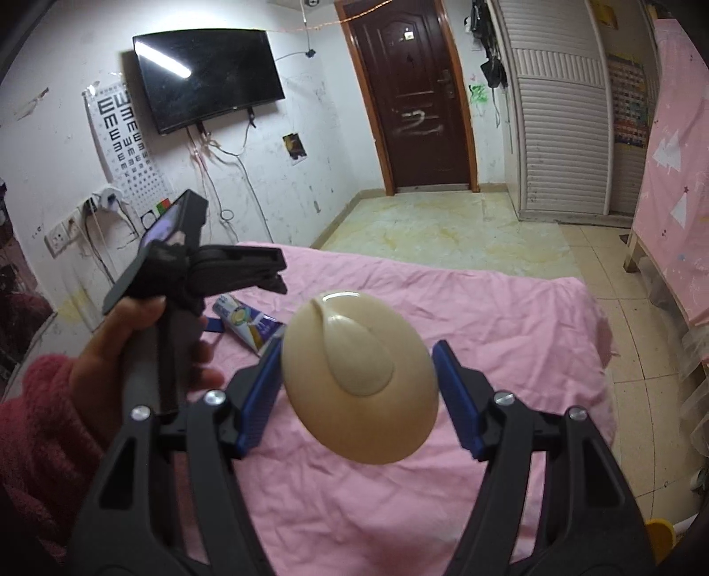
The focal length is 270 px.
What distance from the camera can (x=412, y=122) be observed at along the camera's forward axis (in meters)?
2.14

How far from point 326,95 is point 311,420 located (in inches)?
103.49

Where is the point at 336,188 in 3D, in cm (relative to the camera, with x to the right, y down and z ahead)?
(-19.7, -80.4, 232.5)

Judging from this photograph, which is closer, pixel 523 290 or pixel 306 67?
pixel 523 290

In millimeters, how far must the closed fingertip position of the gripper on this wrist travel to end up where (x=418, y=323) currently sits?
126

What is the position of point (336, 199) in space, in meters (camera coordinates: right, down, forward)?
(-0.201, -0.699, 2.310)

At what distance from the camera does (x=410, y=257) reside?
170.2 centimetres

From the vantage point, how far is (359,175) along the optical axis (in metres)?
2.61

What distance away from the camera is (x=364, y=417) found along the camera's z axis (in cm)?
9.0

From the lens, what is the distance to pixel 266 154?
1492mm

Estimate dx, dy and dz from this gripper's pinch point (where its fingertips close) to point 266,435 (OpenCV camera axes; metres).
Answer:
(-0.074, 0.086, 0.051)

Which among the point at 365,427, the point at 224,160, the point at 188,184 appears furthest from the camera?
the point at 224,160

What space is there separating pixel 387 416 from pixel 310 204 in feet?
6.56

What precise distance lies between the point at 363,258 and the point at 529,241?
1.61m

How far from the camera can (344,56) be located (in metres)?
1.84

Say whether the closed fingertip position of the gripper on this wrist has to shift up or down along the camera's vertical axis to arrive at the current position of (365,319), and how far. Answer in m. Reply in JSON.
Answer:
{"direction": "up", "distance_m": 0.020}

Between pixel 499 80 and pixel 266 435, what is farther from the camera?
pixel 499 80

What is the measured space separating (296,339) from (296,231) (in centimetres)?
179.4

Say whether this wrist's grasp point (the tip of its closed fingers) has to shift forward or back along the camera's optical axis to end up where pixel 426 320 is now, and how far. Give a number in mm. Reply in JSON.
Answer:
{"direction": "forward", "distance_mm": 114}

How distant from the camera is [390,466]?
0.468 ft

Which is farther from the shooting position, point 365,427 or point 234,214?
point 234,214

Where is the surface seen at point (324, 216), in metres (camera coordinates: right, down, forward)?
(-0.278, -0.509, 2.147)

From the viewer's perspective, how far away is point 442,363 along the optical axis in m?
0.10

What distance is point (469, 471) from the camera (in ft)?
0.41

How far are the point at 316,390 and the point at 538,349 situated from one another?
172 millimetres

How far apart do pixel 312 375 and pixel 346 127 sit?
2666 mm

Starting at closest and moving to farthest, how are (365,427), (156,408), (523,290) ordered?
(365,427), (156,408), (523,290)
